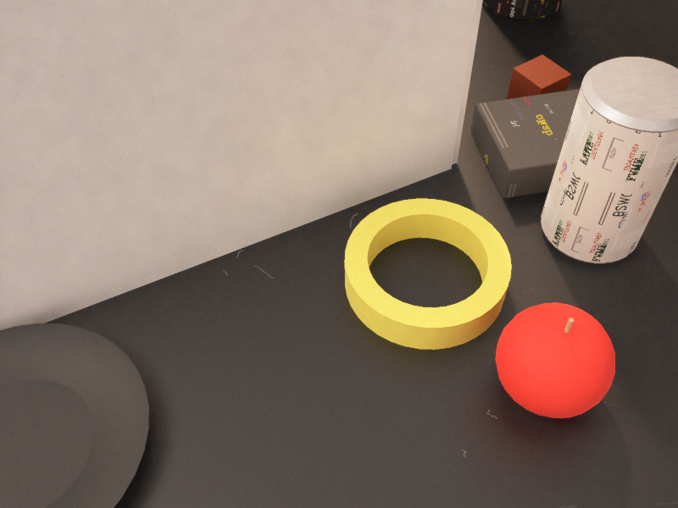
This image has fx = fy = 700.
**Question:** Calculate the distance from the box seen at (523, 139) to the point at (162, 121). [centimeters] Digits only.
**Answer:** 26.2

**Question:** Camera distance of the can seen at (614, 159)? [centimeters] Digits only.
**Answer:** 39.9

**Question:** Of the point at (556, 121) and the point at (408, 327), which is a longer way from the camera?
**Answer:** point at (556, 121)

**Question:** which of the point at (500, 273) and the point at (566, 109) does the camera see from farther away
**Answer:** point at (566, 109)

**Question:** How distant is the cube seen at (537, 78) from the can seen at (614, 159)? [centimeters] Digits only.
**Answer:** 17.0

